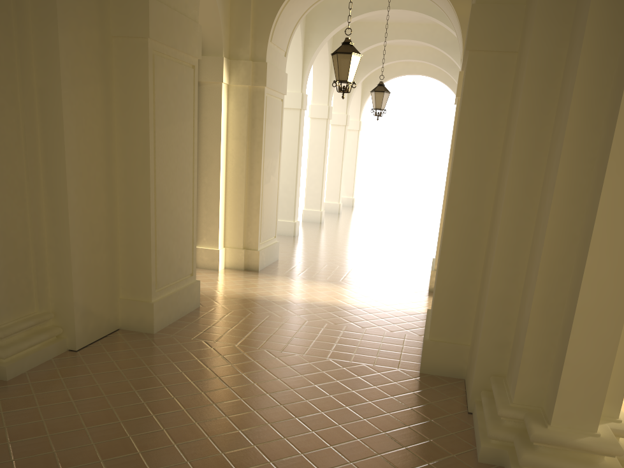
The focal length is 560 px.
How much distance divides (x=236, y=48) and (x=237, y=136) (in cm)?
156

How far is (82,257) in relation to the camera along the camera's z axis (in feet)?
21.5

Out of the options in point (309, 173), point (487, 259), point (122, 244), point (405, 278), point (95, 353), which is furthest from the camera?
point (309, 173)

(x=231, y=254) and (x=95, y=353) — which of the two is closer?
(x=95, y=353)

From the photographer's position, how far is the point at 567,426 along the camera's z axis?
4269mm

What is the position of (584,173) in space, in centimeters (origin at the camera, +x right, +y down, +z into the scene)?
(208, -45, 437)

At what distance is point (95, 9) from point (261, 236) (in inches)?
233

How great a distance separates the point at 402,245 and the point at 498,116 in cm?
1073

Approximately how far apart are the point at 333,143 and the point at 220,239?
13.3m

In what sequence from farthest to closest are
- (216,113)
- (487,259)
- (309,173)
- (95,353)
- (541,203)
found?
1. (309,173)
2. (216,113)
3. (95,353)
4. (487,259)
5. (541,203)

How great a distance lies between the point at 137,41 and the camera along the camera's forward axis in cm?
691

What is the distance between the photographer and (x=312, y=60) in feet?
53.6

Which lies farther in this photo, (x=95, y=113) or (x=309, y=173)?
(x=309, y=173)

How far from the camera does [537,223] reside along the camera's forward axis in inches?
193

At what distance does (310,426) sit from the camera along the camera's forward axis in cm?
503

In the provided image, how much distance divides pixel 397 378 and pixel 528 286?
83.2 inches

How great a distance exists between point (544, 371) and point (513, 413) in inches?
17.3

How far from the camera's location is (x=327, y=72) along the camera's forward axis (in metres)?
19.7

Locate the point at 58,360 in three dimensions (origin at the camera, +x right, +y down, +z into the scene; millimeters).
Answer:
(-2866, 1422, 6187)

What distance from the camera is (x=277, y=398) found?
5.59m

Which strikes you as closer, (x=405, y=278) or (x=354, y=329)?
(x=354, y=329)

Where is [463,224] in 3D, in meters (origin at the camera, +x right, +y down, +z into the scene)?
(1.69, -0.10, 6.32)

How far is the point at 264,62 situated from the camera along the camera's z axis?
11143mm
